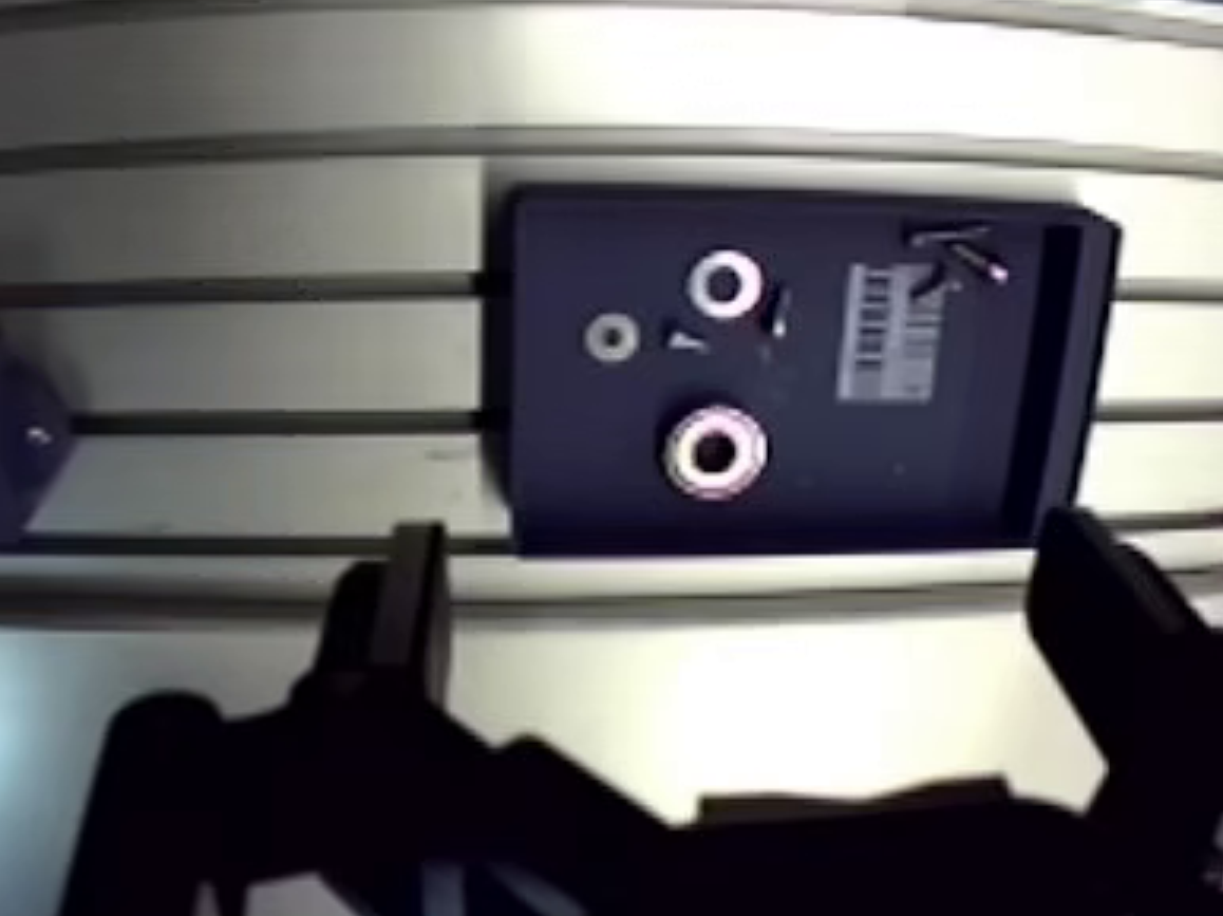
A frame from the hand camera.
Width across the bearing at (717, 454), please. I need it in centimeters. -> About 3.7 cm.
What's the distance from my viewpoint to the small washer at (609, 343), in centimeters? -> About 41.5 cm.
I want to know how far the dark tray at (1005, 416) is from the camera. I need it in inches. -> About 17.0 in.
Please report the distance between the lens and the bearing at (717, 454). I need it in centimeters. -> About 43.1 cm.
